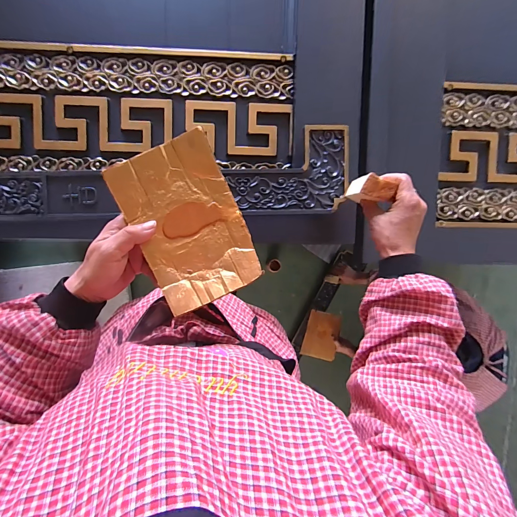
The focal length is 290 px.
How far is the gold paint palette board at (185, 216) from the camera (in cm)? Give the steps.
Endpoints: (151, 149), (220, 298)
Real size ≈ 17.2 cm
Size in the image = sqrt((220 - 151)^2 + (298 - 149)^2) = 164 px
Distance = focal length * real size / size in the image = 290 * 17.2 / 164 = 30.4 cm
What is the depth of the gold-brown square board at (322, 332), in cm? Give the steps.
Endpoints: (327, 312), (316, 358)
Real size ≈ 18.3 cm
Size in the image = sqrt((327 - 316)^2 + (358 - 312)^2) = 47 px
Distance = focal length * real size / size in the image = 290 * 18.3 / 47 = 112.9 cm
